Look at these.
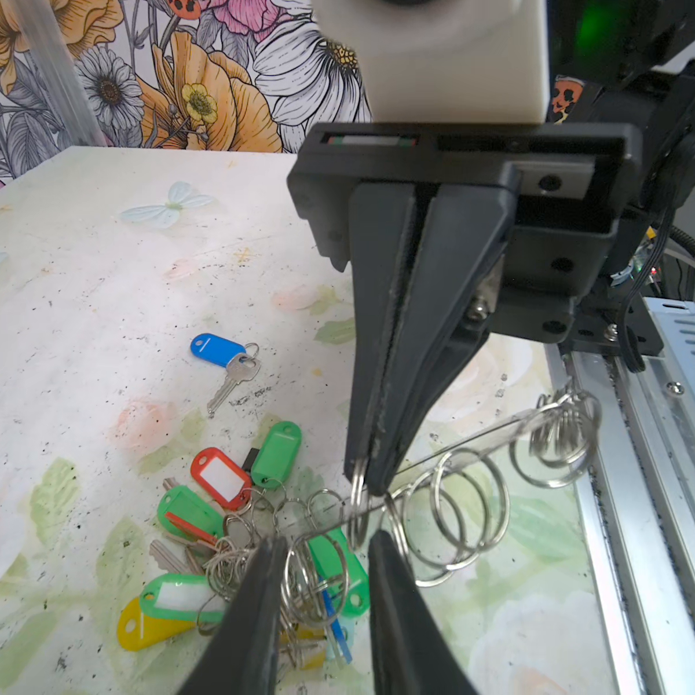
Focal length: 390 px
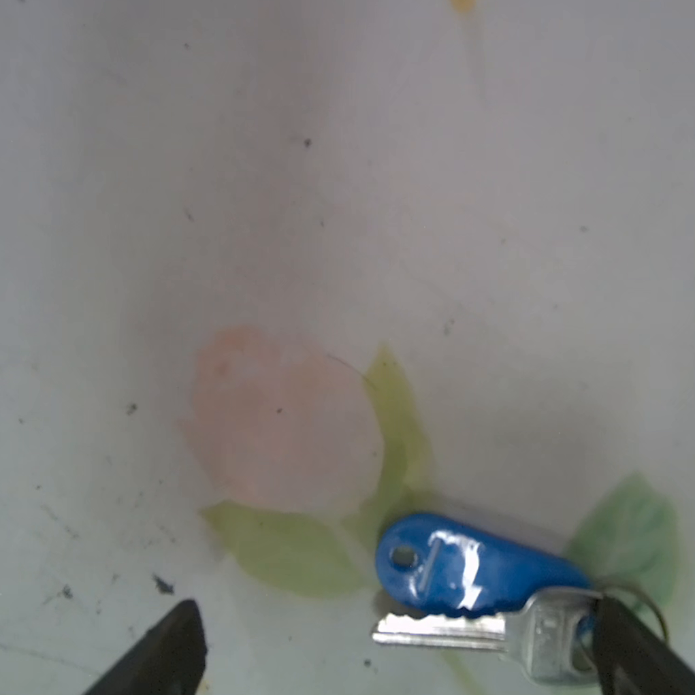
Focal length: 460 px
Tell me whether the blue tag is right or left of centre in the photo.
right

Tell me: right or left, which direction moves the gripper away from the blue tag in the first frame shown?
right

